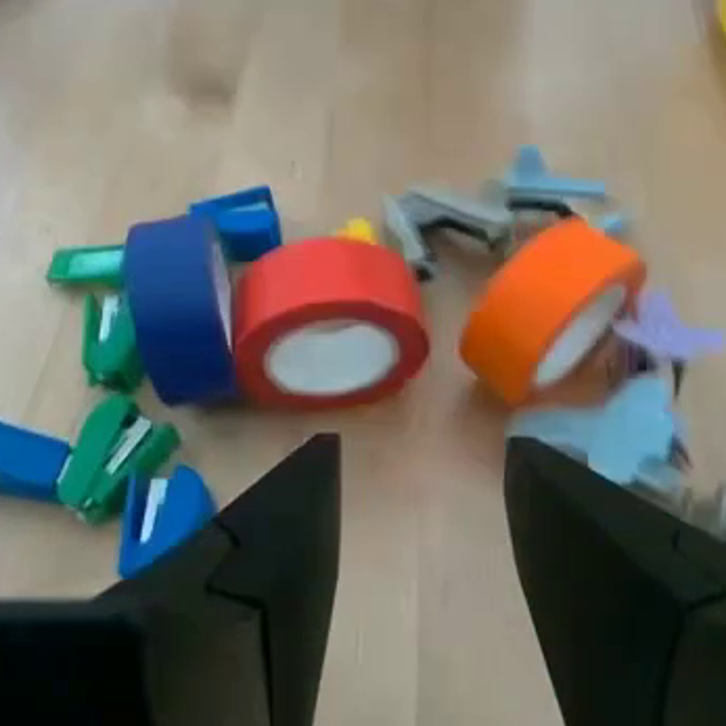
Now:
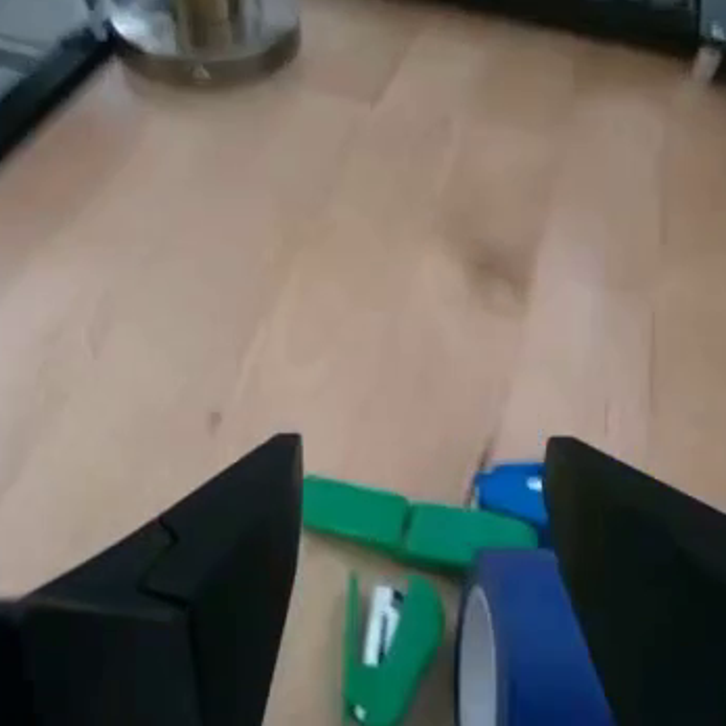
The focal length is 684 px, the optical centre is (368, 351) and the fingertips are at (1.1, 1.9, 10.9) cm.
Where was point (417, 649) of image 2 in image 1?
[134, 323]
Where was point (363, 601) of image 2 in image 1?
[98, 307]
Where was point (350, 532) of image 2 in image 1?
[89, 274]
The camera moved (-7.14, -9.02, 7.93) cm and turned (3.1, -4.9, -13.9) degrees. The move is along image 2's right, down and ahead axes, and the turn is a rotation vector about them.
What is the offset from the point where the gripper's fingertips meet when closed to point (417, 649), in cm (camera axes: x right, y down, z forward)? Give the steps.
In image 1: (134, 323)
Lens distortion: small
Corrected for the turn = (134, 323) rotated by (-3.1, 4.9, 13.9) degrees = (206, 313)
Shift in y = 313 - 649 = -336 px
Pixels from centre = 313 - 351 = -38 px
Depth = (focal length * move down - pixels from centre * move ahead) / shift = (684 * (-9.02) - (-38) * 7.93) / (-336) = (-6169.68 - (-301.34)) / (-336) = -5868.34 / (-336) = 17.5 cm
Right of the camera = (x - centre x) * depth / focal length = (417 - 368) * 17.5 / 684 = 1.3 cm
Down from the camera = (y - centre y) * depth / focal length = (649 - 351) * 17.5 / 684 = 7.6 cm
Offset = (right, down, depth) - fingertips = (1.3, 7.6, 17.5) - (1.1, 1.9, 10.9) = (0.2, 5.7, 6.6) cm
If I closed now, would that point be between the fingertips? no
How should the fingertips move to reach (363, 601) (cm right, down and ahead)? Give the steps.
In image 1: (98, 307)
Lens distortion: small
Corrected for the turn = (98, 307) rotated by (-3.1, 4.9, 13.9) degrees = (177, 290)
Shift in y = 290 - 601 = -311 px
Pixels from centre = 290 - 351 = -61 px
Depth = (focal length * move down - pixels from centre * move ahead) / shift = (684 * (-9.02) - (-61) * 7.93) / (-311) = (-6169.68 - (-483.73)) / (-311) = -5685.95 / (-311) = 18.3 cm
Right of the camera = (x - centre x) * depth / focal length = (363 - 368) * 18.3 / 684 = -0.1 cm
Down from the camera = (y - centre y) * depth / focal length = (601 - 351) * 18.3 / 684 = 6.7 cm
Offset = (right, down, depth) - fingertips = (-0.1, 6.7, 18.3) - (1.1, 1.9, 10.9) = (-1.2, 4.8, 7.4) cm
If I closed now, would that point be between the fingertips? no
